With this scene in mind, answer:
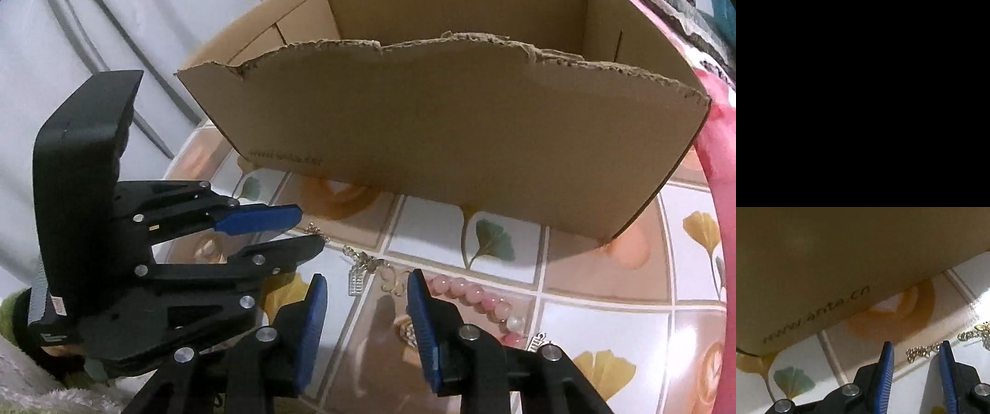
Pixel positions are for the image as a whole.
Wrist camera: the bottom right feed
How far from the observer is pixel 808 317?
0.419ft

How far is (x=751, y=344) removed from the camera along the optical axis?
0.125m

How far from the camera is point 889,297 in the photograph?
0.480 ft

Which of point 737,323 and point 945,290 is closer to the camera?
point 737,323

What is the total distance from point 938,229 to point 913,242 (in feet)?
0.053

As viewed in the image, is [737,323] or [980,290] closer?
[737,323]

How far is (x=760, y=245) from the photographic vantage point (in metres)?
0.076

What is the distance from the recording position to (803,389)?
0.131 metres

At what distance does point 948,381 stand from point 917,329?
0.052 metres

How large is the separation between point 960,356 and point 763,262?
11.3 cm

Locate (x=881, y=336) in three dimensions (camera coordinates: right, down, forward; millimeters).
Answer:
(11, 16, 137)

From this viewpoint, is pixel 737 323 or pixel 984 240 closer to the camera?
pixel 737 323

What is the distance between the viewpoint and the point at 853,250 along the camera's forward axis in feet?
0.325

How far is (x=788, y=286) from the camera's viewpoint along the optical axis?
101 mm

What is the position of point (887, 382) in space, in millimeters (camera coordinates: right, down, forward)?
(11, 34, 101)

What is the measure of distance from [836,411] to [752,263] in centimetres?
6.4

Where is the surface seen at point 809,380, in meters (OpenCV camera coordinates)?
(-0.035, 0.043, 0.133)

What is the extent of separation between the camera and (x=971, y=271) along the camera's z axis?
0.144 meters

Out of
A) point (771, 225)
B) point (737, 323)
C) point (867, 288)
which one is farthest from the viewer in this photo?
point (867, 288)

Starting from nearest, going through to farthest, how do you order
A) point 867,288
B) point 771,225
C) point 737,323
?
point 771,225
point 737,323
point 867,288

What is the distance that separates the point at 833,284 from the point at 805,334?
0.148ft

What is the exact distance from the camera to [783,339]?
135 millimetres

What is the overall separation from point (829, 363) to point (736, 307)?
65 millimetres
